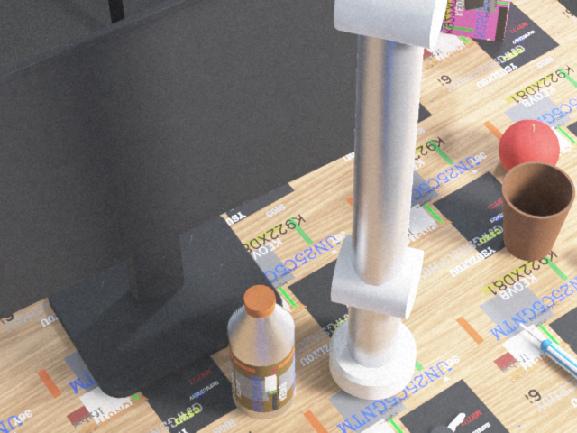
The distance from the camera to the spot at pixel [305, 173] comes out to 1.57 m.
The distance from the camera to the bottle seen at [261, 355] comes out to 1.43 m.
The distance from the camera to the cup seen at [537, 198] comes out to 1.64 m.
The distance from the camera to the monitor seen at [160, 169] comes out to 1.43 m.
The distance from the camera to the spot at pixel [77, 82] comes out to 1.28 m.
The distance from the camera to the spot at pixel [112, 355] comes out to 1.56 m.
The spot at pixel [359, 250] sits 1.37 m from the camera.
